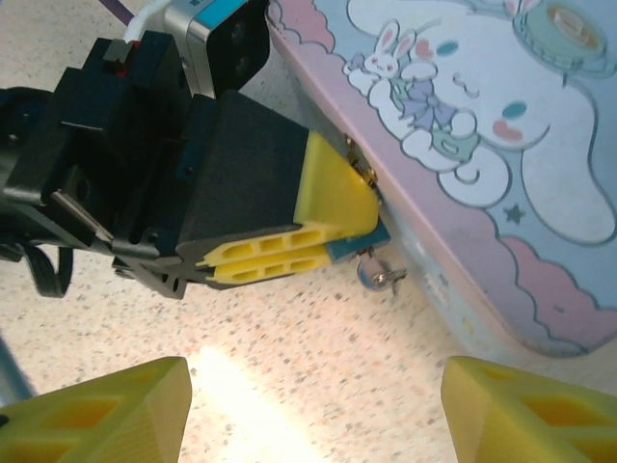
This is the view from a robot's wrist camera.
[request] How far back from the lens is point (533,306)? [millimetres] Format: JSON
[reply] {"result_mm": 101}
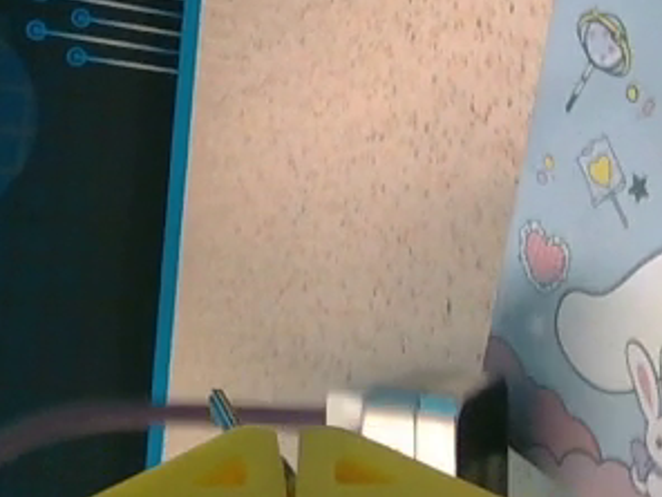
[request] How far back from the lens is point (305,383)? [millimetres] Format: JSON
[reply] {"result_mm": 510}
